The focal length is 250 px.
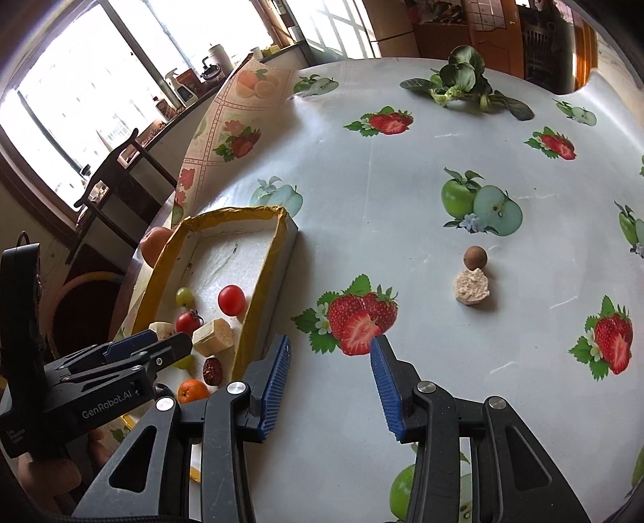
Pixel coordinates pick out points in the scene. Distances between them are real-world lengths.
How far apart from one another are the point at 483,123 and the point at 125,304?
77.2 cm

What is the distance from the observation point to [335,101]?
333mm

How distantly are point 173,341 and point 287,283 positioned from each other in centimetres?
13.3

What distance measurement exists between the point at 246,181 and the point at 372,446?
37.7 centimetres

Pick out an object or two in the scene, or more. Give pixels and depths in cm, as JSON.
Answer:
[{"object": "pale chunk", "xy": [472, 291], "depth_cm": 17.4}, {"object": "small brown round fruit", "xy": [475, 256], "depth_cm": 18.1}]

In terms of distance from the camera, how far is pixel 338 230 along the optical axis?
26.2 cm

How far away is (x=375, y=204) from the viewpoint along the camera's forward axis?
257 millimetres

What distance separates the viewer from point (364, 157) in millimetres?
280

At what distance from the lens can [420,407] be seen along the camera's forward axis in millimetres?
72

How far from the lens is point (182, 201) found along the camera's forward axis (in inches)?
15.09

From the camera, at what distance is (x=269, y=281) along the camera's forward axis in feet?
0.753

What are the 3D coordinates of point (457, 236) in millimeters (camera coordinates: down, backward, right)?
(-38, -212, 123)

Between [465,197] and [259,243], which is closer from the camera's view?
[465,197]

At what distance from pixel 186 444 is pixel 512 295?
235 mm

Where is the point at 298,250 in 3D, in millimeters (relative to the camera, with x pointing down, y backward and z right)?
(-28, -270, -33)

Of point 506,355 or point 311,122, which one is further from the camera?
point 311,122

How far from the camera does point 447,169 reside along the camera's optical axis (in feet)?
0.774

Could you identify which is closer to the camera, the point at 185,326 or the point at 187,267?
the point at 185,326
